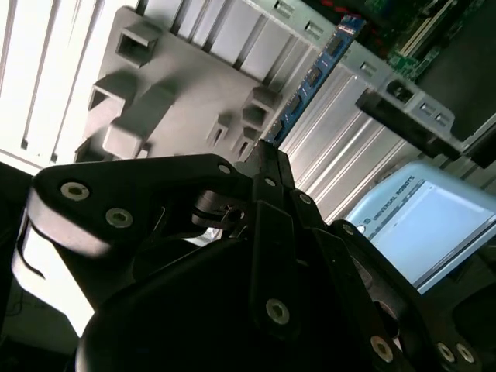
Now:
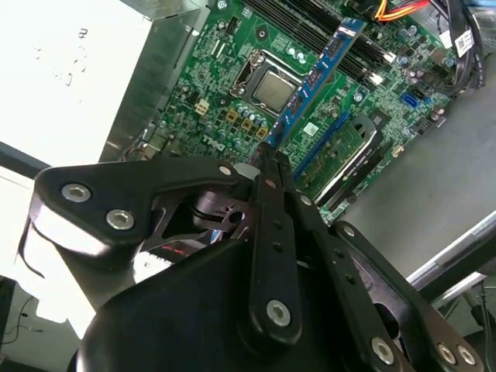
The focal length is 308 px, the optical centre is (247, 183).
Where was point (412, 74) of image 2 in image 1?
out of view
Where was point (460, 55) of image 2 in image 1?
out of view
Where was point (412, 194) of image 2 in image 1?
out of view
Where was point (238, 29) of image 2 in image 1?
out of view
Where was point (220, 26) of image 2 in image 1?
out of view
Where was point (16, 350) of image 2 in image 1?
[19, 328]
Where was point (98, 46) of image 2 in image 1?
out of view
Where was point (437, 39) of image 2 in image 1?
out of view
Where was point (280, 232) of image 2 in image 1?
on the gripper
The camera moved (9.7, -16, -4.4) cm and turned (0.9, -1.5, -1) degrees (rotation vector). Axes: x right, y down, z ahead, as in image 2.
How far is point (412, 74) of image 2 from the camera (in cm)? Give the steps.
Match in image 1: out of view, so can't triangulate
Depth by eye ≈ 28.9 cm
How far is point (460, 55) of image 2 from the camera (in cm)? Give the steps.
Match in image 1: out of view, so can't triangulate
Depth by eye ≈ 21.5 cm
